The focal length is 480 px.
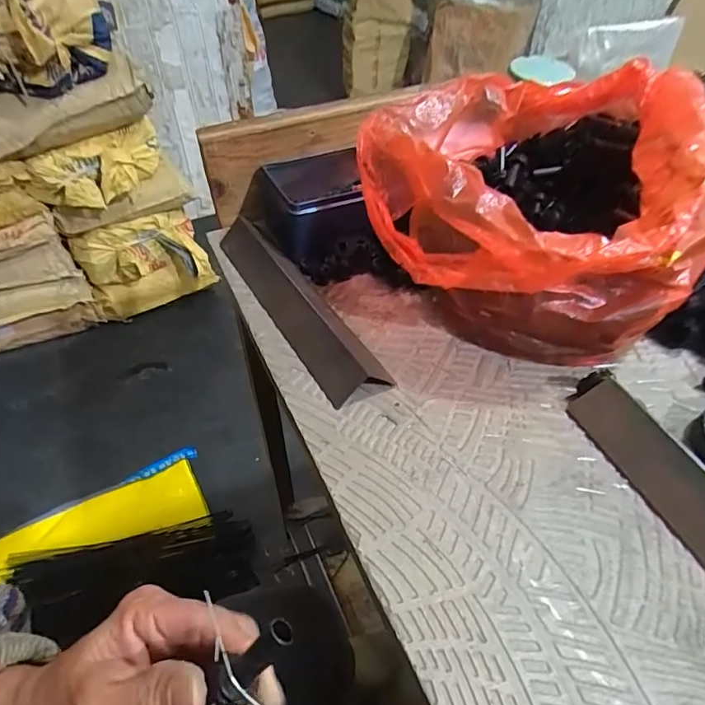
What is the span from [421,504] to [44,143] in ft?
5.01

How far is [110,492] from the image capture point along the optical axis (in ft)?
3.67

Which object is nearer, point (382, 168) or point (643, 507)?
point (643, 507)

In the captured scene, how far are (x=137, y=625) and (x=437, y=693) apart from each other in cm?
14.2

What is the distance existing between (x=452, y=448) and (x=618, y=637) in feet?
0.42

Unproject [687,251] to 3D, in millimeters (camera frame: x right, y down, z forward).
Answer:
(208, -62, 324)

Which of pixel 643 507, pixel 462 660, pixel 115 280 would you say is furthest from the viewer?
pixel 115 280

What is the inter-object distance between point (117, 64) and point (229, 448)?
1093mm

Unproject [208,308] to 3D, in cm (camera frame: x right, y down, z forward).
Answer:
(-55.2, -16.4, 176.8)

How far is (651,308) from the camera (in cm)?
33.5

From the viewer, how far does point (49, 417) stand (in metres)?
1.36

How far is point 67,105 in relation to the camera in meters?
1.26

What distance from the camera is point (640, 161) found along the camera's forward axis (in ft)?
1.25

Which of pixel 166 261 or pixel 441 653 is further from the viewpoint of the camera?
pixel 166 261

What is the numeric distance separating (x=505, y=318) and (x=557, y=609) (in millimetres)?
192

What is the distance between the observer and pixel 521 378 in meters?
0.37

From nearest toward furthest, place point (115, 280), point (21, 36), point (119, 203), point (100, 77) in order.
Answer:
1. point (21, 36)
2. point (100, 77)
3. point (119, 203)
4. point (115, 280)

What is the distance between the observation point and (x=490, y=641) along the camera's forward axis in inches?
9.40

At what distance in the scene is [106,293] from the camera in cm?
160.7

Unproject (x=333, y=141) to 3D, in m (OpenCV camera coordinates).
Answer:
(-0.023, -0.214, 0.493)

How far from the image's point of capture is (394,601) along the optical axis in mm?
250

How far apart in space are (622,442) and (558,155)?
286 mm

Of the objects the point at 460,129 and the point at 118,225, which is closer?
the point at 460,129
